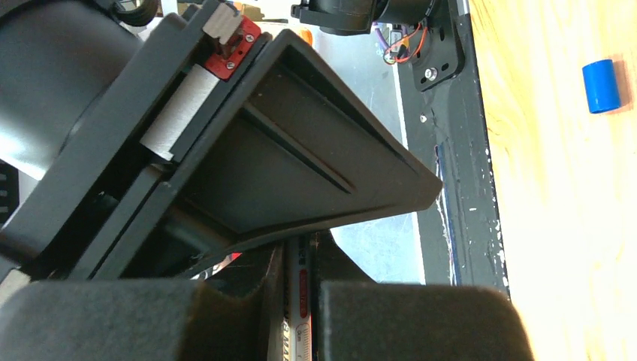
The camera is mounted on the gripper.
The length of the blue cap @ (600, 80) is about 3 cm.
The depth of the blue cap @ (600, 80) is 20 cm.
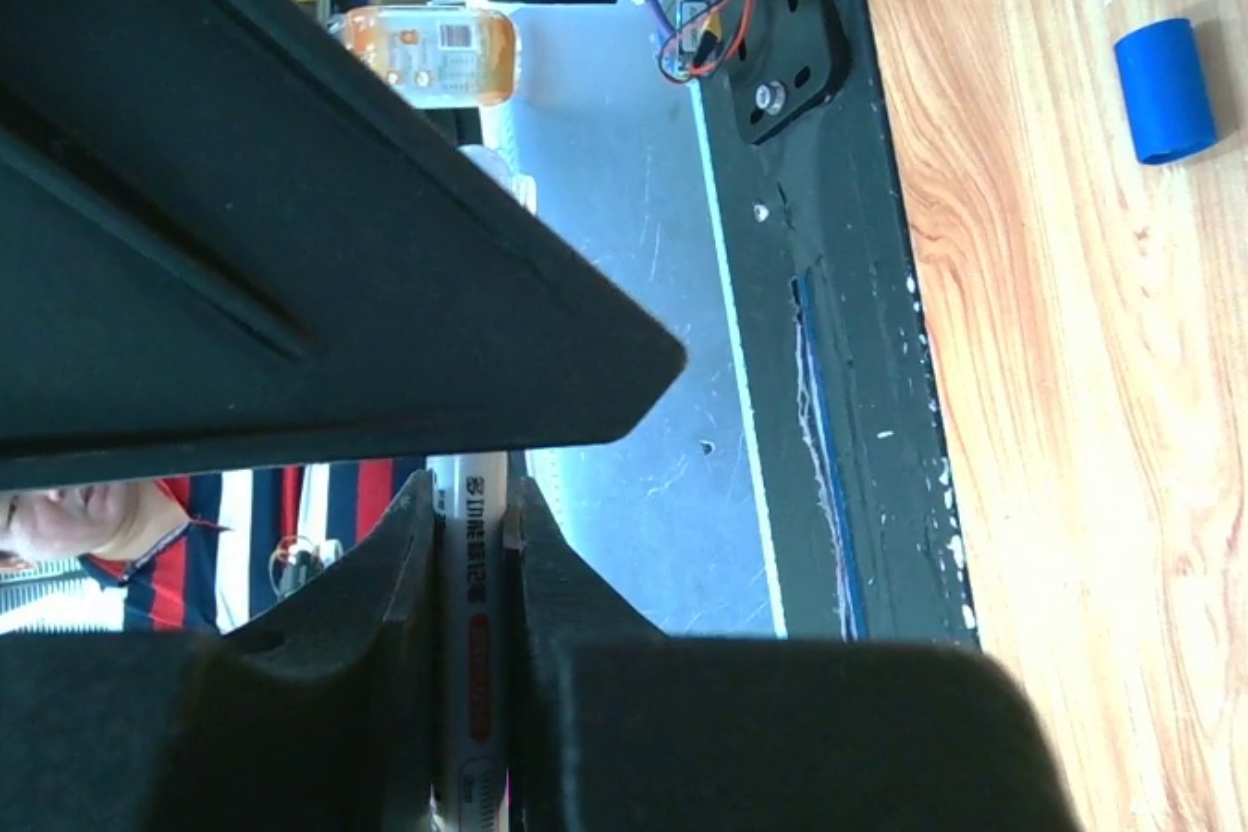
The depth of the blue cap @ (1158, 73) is 19 cm.
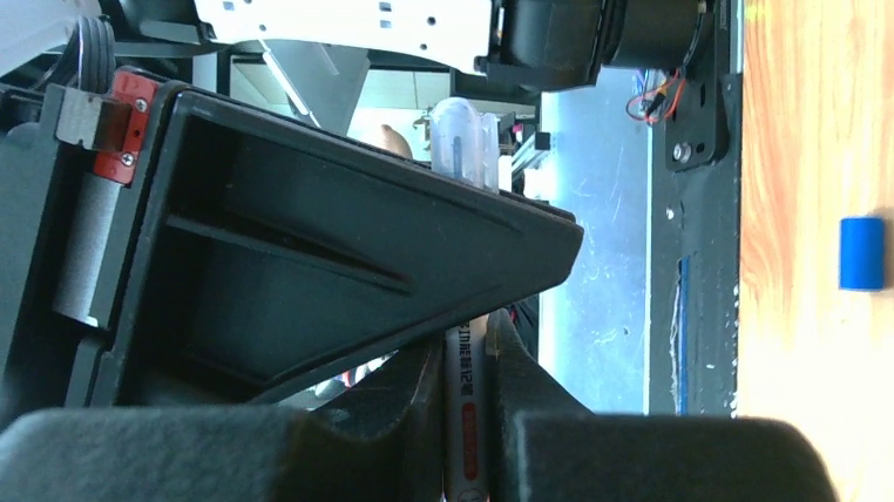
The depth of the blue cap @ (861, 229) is 21 cm.
